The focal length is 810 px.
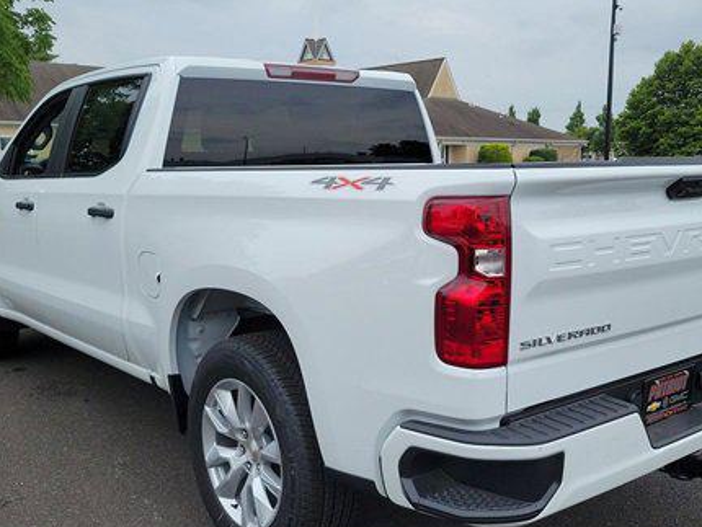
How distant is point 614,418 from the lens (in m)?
2.38

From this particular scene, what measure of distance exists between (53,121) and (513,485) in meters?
3.58

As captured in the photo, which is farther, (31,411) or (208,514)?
(31,411)

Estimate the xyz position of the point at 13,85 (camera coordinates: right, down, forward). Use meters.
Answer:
(-7.60, -4.01, 18.50)

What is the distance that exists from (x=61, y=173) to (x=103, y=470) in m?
1.60

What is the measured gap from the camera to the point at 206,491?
323 cm

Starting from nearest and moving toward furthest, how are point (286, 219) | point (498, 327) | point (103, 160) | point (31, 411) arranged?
point (498, 327) < point (286, 219) < point (103, 160) < point (31, 411)

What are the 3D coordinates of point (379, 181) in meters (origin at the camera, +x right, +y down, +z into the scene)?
(0.09, -0.24, 2.42)

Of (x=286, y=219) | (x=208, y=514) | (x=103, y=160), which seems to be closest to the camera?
(x=286, y=219)

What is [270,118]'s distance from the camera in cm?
405

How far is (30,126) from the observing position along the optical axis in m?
4.95

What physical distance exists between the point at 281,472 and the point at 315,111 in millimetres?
2032

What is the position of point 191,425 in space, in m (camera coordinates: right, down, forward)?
(-0.64, 0.65, 3.27)

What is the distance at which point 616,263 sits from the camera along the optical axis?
249 centimetres

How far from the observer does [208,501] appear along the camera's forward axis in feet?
10.6

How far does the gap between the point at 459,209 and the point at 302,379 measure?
87 cm

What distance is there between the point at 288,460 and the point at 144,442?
184 cm

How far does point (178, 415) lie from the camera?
3.58 metres

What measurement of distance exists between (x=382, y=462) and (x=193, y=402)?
3.56 feet

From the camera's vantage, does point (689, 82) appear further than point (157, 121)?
Yes

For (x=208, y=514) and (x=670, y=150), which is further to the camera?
(x=670, y=150)

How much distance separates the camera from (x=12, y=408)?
4872 millimetres

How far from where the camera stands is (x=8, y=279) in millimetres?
5022
